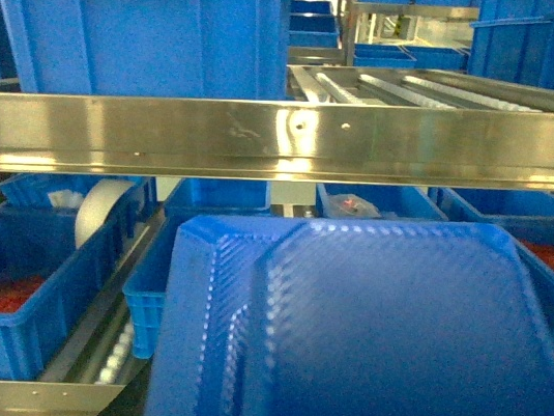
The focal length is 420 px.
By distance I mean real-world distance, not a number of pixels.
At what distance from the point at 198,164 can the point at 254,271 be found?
46.2 cm

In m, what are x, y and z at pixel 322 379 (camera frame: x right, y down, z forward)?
(0.007, 0.025, 0.061)

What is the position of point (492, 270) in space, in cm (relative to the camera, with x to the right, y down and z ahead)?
(3.8, 1.1, 7.4)

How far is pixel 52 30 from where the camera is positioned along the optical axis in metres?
0.48

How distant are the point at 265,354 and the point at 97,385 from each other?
835 mm

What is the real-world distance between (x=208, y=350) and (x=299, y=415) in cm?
2.0

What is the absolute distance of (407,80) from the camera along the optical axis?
4.371 feet

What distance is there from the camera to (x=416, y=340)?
0.213ft

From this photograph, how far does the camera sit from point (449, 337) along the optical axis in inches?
2.57

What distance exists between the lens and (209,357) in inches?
2.74

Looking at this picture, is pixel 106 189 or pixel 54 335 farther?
pixel 106 189

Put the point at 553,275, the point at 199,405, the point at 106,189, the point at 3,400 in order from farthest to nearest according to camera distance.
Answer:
1. the point at 106,189
2. the point at 553,275
3. the point at 3,400
4. the point at 199,405

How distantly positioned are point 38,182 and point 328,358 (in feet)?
4.22

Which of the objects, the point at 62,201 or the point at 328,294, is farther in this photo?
the point at 62,201

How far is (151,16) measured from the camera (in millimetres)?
470

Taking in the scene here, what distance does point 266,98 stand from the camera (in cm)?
50.8

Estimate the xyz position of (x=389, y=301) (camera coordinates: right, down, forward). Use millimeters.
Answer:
(19, 16, 70)

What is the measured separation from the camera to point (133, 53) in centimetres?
48.7

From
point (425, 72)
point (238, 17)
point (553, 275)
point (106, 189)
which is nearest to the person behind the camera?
point (238, 17)

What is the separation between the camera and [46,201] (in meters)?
1.18

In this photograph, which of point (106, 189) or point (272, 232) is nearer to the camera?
point (272, 232)

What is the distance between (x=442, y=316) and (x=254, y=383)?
0.03 metres

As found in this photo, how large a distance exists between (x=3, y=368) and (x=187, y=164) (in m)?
0.57
